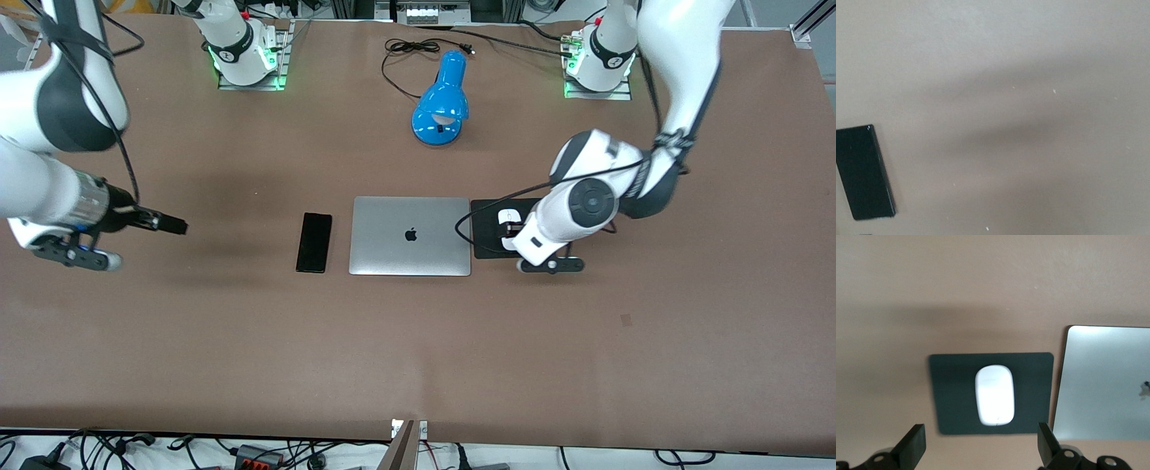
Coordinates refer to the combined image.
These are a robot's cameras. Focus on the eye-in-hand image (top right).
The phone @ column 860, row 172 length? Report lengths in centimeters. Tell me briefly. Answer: 16.1 cm, roughly.
